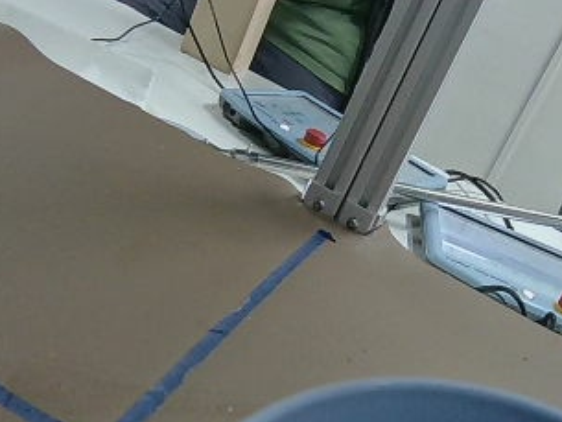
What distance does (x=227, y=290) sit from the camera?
1.810 feet

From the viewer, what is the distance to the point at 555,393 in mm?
604

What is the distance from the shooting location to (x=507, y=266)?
102.7cm

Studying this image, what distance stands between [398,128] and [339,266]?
0.122 meters

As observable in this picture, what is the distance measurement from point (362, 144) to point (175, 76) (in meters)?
0.653

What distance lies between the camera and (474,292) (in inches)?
27.93

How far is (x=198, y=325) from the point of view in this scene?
0.501 m

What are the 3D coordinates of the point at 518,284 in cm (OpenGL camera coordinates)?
(27.7, -8.6, -97.8)

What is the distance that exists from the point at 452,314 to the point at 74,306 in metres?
0.308

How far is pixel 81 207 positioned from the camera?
22.56 inches

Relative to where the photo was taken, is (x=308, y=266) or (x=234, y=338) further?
(x=308, y=266)

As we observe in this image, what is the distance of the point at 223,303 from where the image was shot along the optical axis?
1.757 feet

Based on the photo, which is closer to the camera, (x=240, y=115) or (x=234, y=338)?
(x=234, y=338)

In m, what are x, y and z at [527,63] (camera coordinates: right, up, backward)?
(0.740, 0.443, -2.513)

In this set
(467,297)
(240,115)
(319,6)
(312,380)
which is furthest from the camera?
(319,6)

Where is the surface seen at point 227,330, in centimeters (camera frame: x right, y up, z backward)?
(-3.1, -7.1, -50.9)

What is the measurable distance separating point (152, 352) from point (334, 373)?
0.116 m

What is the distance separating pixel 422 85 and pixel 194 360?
0.998ft

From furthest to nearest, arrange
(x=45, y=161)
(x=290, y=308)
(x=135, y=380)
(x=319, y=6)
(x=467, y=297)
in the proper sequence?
1. (x=319, y=6)
2. (x=467, y=297)
3. (x=45, y=161)
4. (x=290, y=308)
5. (x=135, y=380)

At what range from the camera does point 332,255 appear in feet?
2.170

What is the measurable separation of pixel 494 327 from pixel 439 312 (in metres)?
0.052

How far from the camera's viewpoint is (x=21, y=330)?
43.5 cm

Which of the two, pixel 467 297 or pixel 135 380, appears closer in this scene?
pixel 135 380
